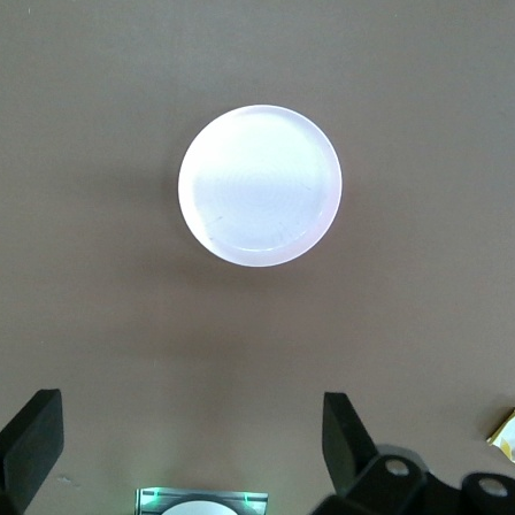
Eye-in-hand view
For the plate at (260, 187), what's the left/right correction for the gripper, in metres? 0.05 metres right.
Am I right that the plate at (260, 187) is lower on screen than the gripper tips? No.
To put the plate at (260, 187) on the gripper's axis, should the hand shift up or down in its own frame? Up.
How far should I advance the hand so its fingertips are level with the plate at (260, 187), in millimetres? About 359 millimetres.
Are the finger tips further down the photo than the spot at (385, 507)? No.
